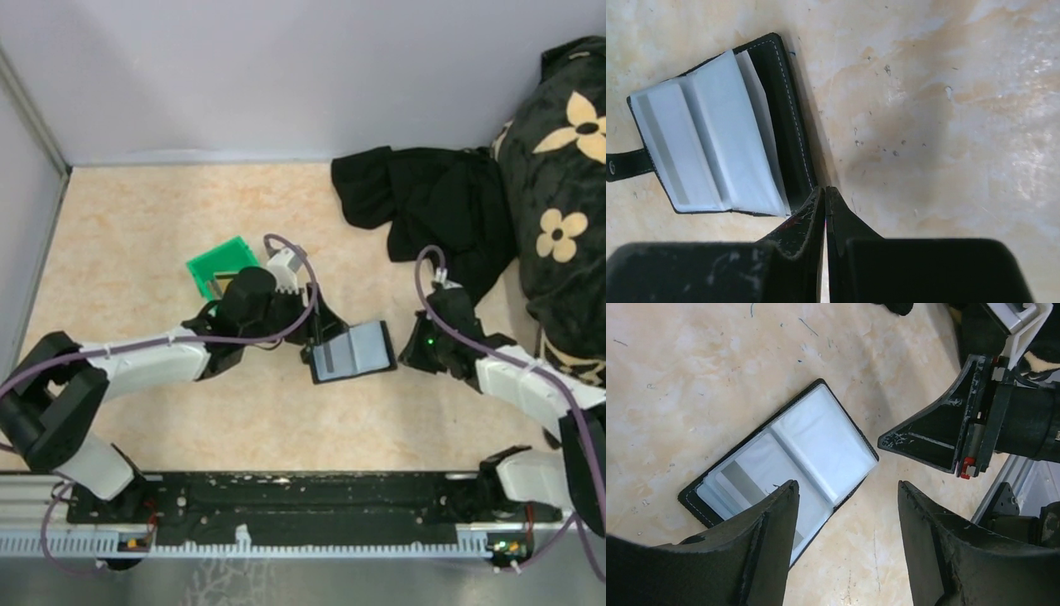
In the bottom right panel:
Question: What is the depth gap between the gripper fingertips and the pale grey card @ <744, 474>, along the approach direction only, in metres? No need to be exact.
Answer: 0.04 metres

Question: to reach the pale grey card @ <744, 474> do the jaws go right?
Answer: No

